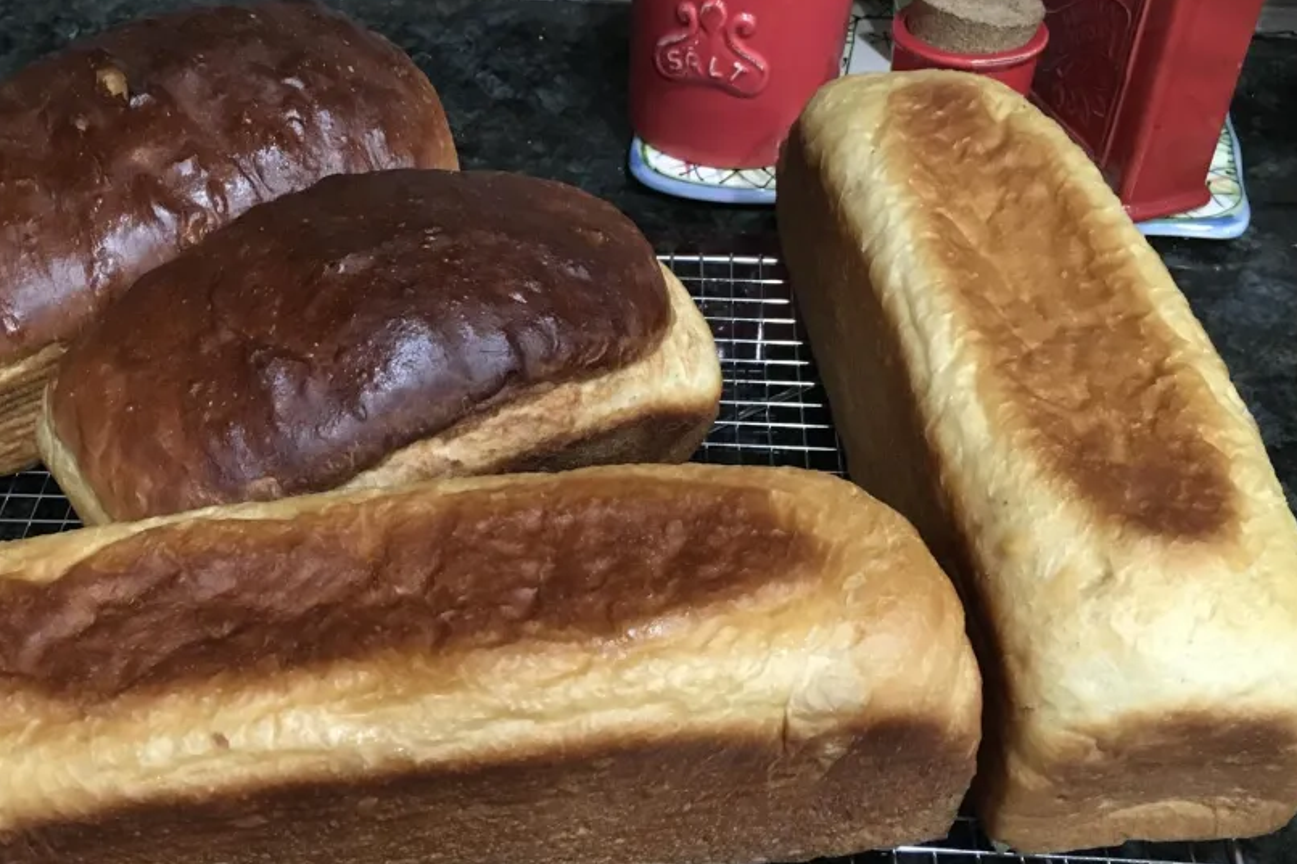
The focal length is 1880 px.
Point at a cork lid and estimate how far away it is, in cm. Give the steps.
Position in the image: (972, 12)
Opposite edges: (908, 4), (1043, 18)
Span in pixels = √((1043 - 908)² + (18 - 4)²) = 136 px
Real span ≈ 5.3 cm
Distance = focal length × real span / span in pixels = 1880 × 5.3 / 136 = 73.3 cm
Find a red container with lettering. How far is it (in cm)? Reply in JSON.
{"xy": [734, 31], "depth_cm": 75.9}
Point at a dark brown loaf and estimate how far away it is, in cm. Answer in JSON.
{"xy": [370, 711], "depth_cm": 52.7}
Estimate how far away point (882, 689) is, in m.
0.536
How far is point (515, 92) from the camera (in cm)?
88.4
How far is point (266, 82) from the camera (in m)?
0.705
